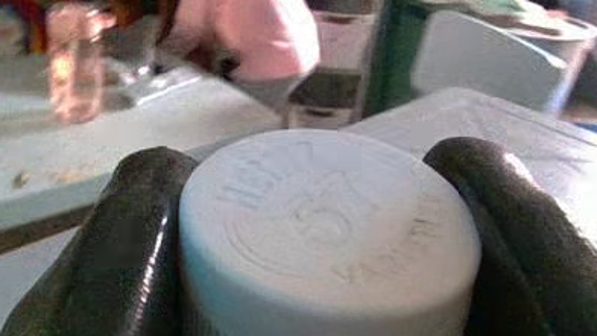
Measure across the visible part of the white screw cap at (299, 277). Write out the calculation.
Real size ≈ 3.3 cm
Edges: (184, 277), (474, 277)
Size in pixels = 474 - 184 = 290 px
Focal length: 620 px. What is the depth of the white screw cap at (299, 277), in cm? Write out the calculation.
Distance from the camera = focal length · real size / size in pixels = 620 · 3.3 / 290 = 7.1 cm
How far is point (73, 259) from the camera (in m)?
0.067
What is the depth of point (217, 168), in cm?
8.3
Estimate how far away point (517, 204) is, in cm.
7.3
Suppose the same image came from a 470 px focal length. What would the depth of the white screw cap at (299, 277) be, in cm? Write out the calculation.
Distance from the camera = focal length · real size / size in pixels = 470 · 3.3 / 290 = 5.3 cm
